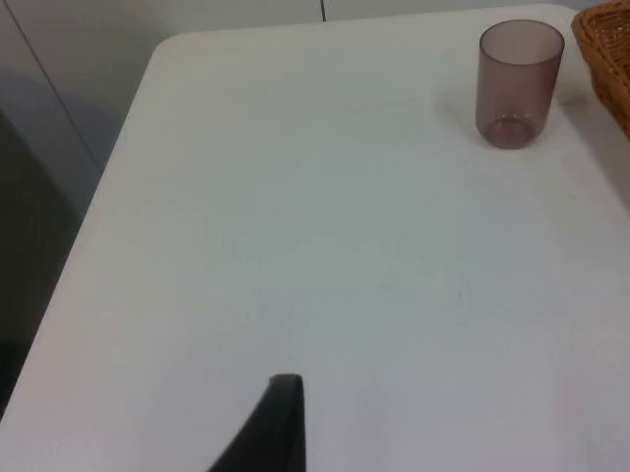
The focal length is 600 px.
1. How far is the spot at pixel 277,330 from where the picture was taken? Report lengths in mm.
That's 461 millimeters.
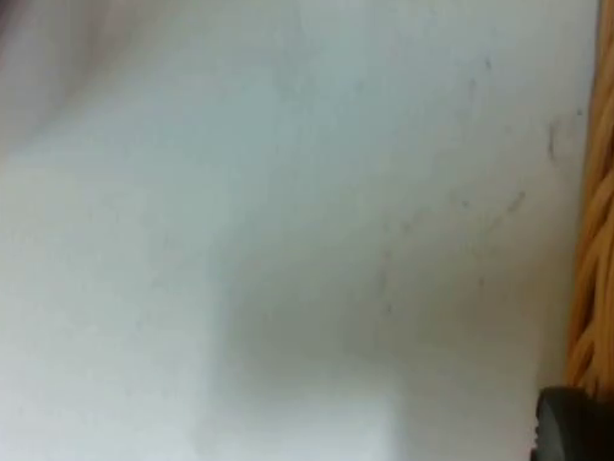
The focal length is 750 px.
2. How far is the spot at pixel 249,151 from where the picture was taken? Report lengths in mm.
That's 109 millimeters.
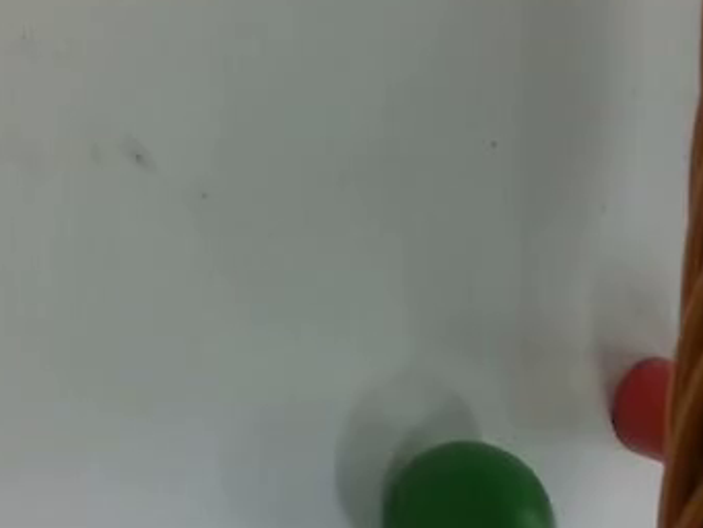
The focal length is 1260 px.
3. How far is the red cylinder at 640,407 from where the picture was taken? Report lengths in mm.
That's 353 millimeters.
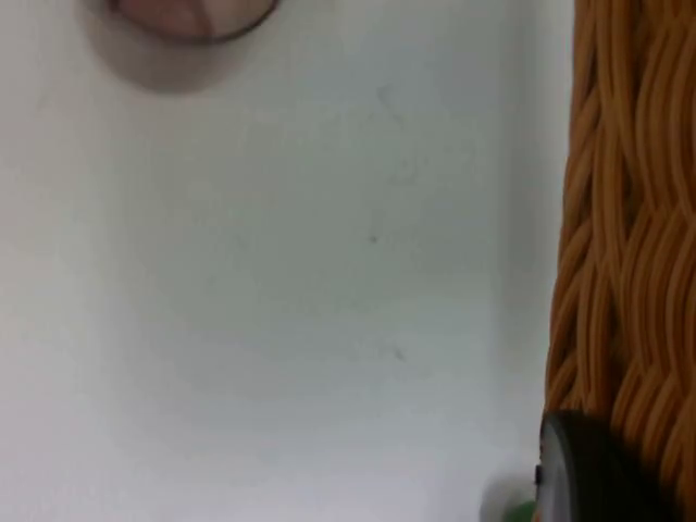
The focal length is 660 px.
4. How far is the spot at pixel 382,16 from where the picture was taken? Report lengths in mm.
That's 324 millimeters.
